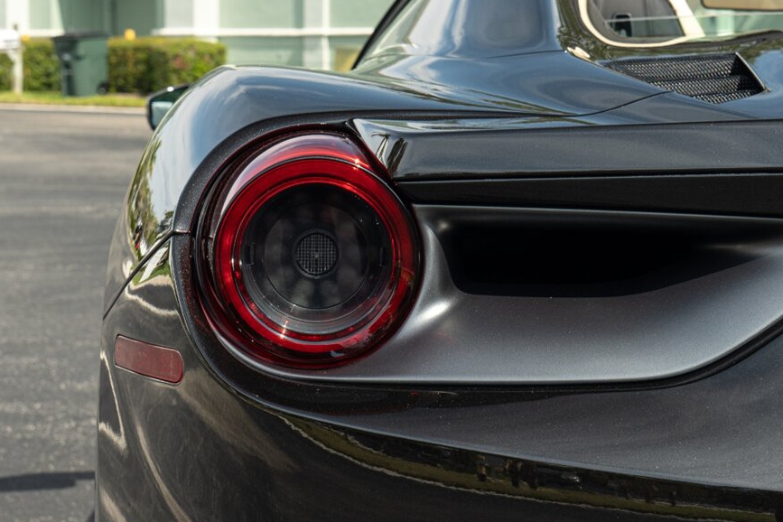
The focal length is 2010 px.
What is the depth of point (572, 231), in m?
1.836
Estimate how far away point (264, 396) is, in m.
1.806
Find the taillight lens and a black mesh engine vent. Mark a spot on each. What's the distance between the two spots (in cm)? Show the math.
Taillight lens: at (307, 253), depth ≈ 185.2 cm
Black mesh engine vent: at (694, 75), depth ≈ 201.3 cm
Gap in the image plane ≈ 41.3 cm
Depth gap = 201.3 − 185.2 = 16.1 cm
Distance = √(gap in the image plane² + depth gap²) = √(41.3² + 16.1²) = 44.3 cm
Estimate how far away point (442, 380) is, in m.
1.795
